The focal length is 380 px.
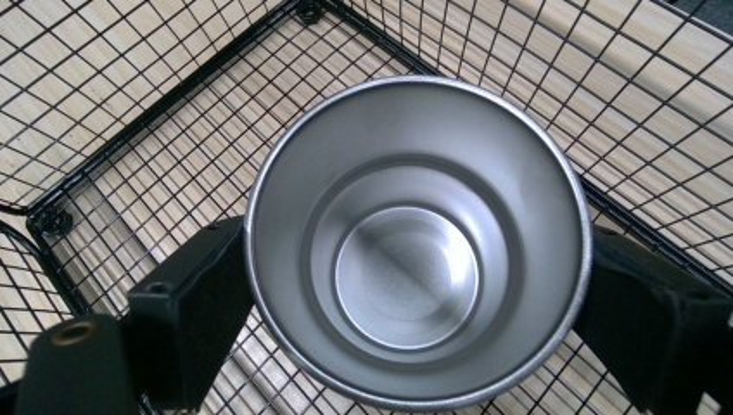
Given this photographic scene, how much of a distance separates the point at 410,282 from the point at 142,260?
0.141 m

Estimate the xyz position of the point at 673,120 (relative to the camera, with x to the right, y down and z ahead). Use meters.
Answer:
(0.153, -0.043, 0.186)

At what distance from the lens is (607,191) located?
0.576 feet

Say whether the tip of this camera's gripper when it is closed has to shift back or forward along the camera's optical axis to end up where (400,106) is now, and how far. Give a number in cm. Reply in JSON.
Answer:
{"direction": "back", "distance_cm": 2.0}

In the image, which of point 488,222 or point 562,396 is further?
point 562,396

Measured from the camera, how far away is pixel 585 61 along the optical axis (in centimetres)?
20.0

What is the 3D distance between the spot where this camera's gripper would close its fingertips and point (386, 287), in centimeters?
2.1

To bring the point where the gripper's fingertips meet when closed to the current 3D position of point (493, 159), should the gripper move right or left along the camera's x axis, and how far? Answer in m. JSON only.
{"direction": "right", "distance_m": 0.023}

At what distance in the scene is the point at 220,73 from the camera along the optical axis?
21.9cm

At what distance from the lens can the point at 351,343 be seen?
0.101m

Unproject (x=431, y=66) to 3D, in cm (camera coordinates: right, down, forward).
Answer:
(3.6, -7.8, 20.7)

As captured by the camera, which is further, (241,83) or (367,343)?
(241,83)

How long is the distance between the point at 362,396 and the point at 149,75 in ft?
0.763

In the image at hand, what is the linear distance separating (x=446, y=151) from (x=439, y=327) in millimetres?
53

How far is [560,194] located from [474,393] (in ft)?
0.147

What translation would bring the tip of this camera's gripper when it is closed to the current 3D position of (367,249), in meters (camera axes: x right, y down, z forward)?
(-0.008, 0.007, 0.009)

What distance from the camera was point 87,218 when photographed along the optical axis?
19.2 cm

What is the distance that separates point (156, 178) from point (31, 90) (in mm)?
111

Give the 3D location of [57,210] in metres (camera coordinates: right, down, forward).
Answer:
(-0.158, 0.001, 0.192)

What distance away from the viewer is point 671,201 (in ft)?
0.571

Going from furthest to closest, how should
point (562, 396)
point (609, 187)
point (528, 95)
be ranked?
point (528, 95), point (609, 187), point (562, 396)

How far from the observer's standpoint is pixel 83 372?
0.164ft

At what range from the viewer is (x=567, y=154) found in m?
0.186

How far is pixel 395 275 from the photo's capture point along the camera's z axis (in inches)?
4.75

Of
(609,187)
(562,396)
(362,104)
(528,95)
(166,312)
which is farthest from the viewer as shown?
(528,95)

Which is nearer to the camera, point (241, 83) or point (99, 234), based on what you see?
point (99, 234)

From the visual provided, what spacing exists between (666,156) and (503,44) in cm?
10.0
